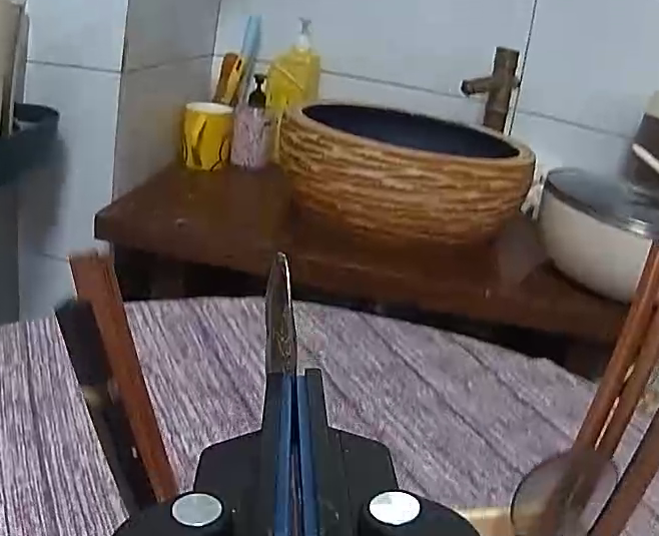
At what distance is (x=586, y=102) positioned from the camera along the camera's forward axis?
3.570ft

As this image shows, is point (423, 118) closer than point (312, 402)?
No

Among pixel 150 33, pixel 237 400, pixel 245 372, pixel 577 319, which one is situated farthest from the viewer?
pixel 150 33

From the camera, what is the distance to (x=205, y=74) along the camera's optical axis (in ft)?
3.626

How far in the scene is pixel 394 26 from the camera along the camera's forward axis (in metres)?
1.081

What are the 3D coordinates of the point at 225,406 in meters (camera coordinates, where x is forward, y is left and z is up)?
(0.462, 0.079, -0.107)

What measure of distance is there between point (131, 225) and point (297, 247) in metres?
0.222

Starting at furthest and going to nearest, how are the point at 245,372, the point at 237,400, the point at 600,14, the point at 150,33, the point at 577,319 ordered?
the point at 600,14 → the point at 150,33 → the point at 577,319 → the point at 245,372 → the point at 237,400

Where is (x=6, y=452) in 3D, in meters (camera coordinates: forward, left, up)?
(0.353, 0.210, -0.125)

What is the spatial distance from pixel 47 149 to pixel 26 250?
22.4cm

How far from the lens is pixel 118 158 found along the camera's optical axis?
0.831 metres

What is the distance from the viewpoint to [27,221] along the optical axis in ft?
2.863

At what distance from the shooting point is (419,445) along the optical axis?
45.8 cm

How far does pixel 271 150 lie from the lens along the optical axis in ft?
3.530

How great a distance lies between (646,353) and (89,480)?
32.7 cm

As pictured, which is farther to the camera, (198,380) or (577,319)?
(577,319)

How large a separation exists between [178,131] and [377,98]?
377 millimetres

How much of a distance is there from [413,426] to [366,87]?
799 mm

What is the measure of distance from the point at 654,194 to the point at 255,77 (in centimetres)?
69.0

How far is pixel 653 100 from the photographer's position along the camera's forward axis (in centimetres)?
96.6

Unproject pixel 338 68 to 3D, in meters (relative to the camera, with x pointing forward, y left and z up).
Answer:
(1.120, -0.019, 0.376)

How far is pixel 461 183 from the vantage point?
2.485 feet
